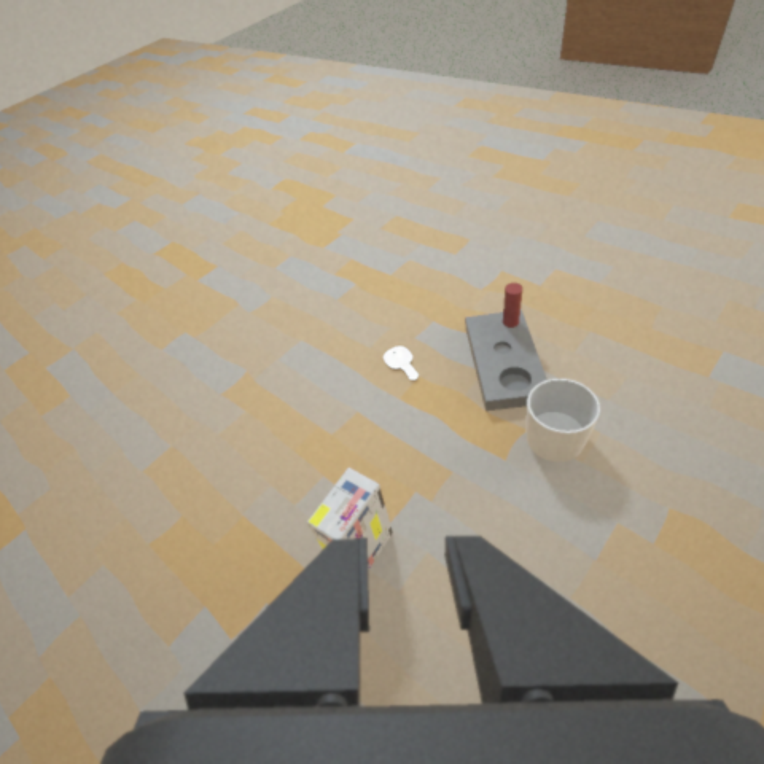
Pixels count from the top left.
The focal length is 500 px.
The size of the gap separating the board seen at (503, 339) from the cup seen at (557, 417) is 1.1 cm.
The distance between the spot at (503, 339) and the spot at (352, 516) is 22.6 cm.
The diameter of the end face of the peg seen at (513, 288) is 1.5 cm.
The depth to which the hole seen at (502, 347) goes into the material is 0.4 cm.
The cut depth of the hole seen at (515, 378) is 1.0 cm.
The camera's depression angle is 50 degrees.
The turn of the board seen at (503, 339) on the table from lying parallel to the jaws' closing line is 89 degrees.
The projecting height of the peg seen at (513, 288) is 3.9 cm.
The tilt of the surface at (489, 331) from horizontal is 0 degrees.
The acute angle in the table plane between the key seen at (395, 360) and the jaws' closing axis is 64 degrees.
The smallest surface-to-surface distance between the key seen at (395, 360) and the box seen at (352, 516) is 13.1 cm.
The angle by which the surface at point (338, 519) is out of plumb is 90 degrees.
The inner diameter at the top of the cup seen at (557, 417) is 4.4 cm.
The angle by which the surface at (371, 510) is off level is 89 degrees.
